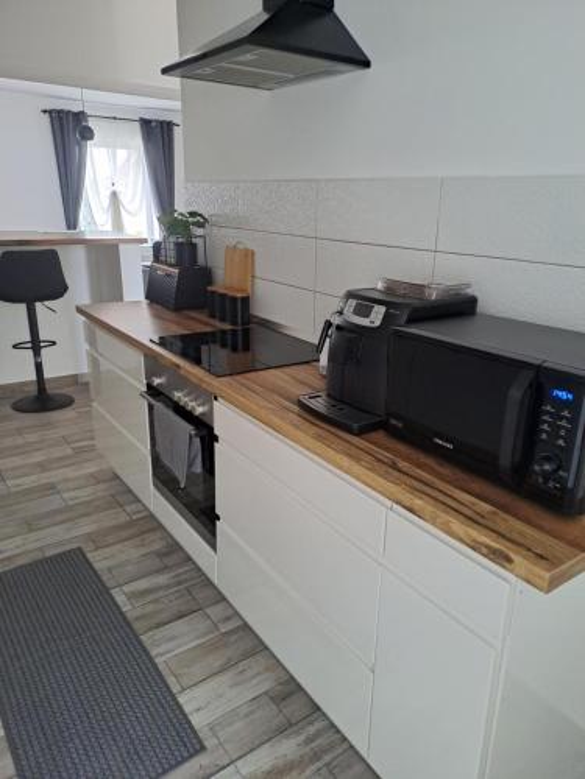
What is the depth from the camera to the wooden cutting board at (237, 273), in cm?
254.3
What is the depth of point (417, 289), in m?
1.471
